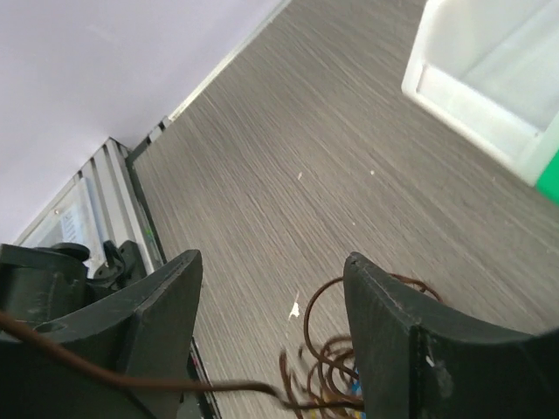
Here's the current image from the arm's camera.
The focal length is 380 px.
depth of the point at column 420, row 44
0.262m
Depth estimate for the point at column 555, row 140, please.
0.198m
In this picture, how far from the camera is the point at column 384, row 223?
0.288m
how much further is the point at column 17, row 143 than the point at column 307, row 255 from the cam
0.207m
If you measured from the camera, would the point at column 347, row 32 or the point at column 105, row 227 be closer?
the point at column 347, row 32
